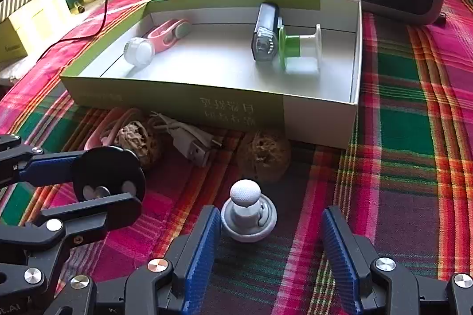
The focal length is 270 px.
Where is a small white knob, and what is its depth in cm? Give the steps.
Location: (244, 191)
Opposite edges: (230, 193), (260, 193)
Size in the image = 260 - 230 = 30 px
Real size ≈ 1.2 cm
Depth = focal length · real size / size in the image = 270 · 1.2 / 30 = 10.8 cm
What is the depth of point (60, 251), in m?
0.08
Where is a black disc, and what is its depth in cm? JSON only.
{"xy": [101, 171], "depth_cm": 12.8}
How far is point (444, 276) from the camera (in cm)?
10.1
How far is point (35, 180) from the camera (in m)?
0.11
